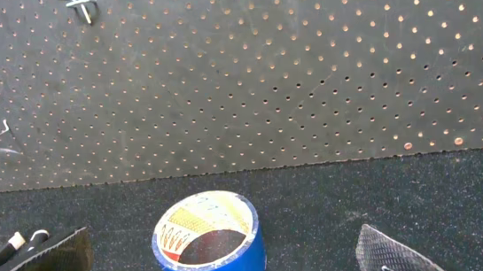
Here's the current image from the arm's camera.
Trading the positions of the tape roll at (207, 244) and the white-tipped plier handles at (8, 243), which of them, the white-tipped plier handles at (8, 243) or the tape roll at (207, 244), moves to the left?
the tape roll

Sweeping your eyes left to right across the picture, which one do you see second, the white-tipped plier handles at (8, 243) or the tape roll at (207, 244)?
the tape roll

